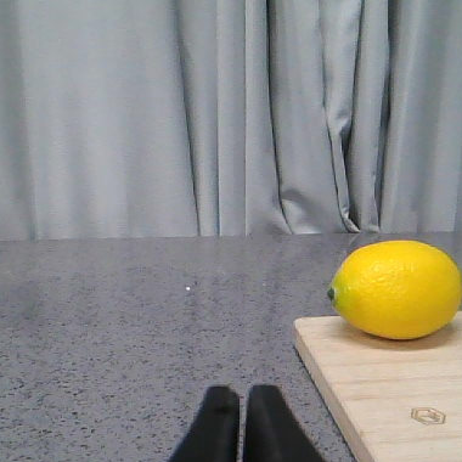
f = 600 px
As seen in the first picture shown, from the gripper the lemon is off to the right.
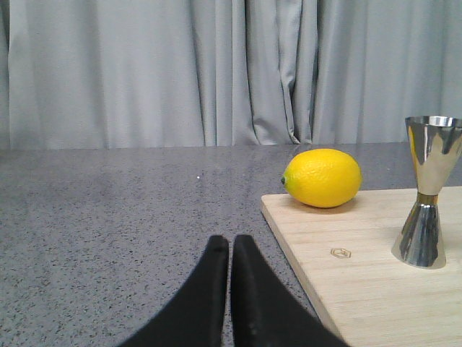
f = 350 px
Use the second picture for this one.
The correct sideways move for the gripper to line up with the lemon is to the right.
